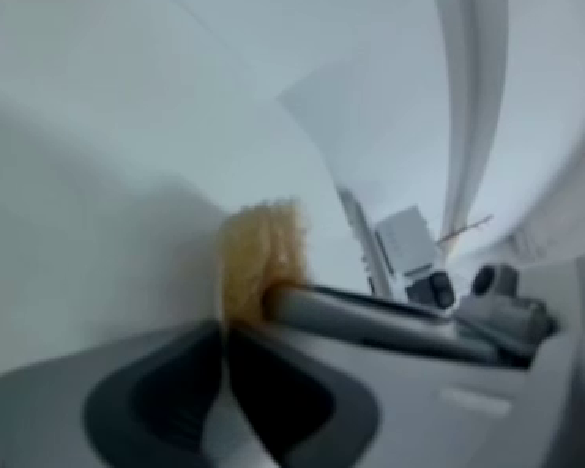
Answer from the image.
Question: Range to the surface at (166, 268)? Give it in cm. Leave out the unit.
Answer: 11

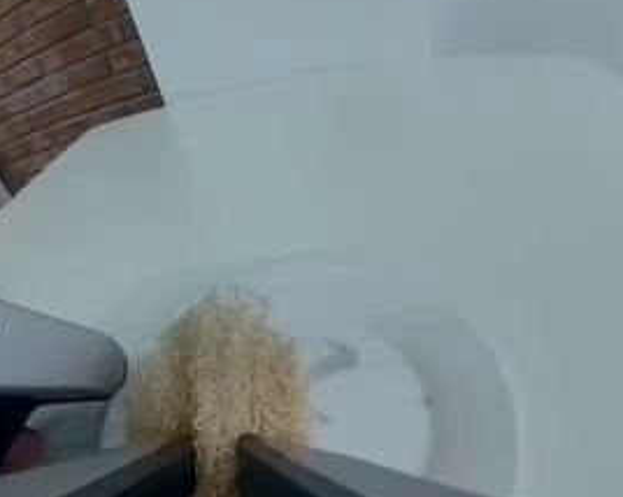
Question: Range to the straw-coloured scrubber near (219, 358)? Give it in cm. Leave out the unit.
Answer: 11

